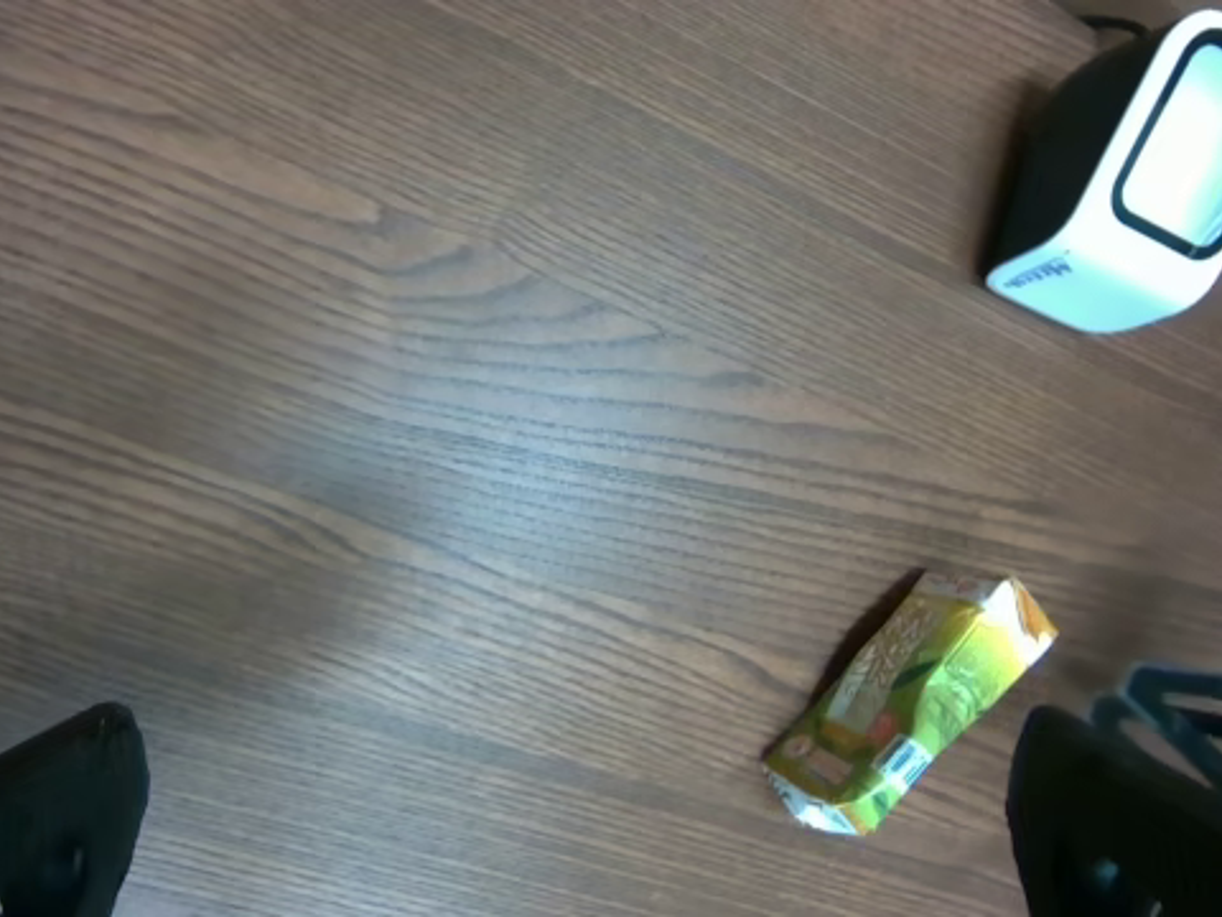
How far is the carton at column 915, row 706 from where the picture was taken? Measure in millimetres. It's 341 millimetres away.
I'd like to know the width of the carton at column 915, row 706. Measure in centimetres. About 6.3 centimetres.
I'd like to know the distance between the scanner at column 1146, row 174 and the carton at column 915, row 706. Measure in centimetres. roughly 25.8 centimetres
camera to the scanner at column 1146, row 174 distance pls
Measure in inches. It's 14.4 inches away.
